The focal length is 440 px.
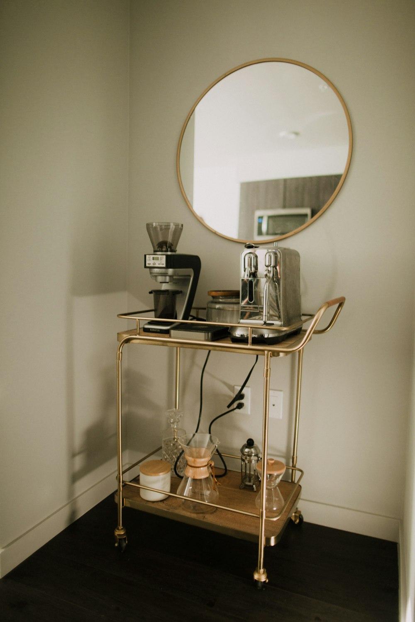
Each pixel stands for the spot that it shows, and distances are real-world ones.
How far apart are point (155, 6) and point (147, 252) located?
3.19 ft

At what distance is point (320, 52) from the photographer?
1491mm

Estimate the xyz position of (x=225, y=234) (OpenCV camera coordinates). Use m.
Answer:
(0.07, -0.29, 1.66)

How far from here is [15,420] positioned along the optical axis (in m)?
1.37

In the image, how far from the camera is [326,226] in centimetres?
152

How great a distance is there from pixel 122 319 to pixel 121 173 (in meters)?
0.60

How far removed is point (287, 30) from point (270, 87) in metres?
0.19

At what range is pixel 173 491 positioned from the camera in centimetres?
150

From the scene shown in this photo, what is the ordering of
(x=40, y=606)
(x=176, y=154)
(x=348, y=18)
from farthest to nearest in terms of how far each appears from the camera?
(x=176, y=154) → (x=348, y=18) → (x=40, y=606)

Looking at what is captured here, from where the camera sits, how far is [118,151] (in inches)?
70.5

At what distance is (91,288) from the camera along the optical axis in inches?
65.7

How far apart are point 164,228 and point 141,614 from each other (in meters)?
1.13

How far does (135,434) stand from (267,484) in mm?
757

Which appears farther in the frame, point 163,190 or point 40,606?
point 163,190

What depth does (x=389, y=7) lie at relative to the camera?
1.39 metres

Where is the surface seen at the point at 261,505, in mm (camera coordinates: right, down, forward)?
(147, 528, 1196)

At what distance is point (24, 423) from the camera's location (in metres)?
1.41

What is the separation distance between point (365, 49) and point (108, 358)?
143 cm

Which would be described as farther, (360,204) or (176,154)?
(176,154)

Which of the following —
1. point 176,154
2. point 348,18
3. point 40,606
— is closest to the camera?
point 40,606

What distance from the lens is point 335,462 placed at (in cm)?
157

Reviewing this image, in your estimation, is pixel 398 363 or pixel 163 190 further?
pixel 163 190

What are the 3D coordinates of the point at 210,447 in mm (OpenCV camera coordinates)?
(10, 426, 1374)
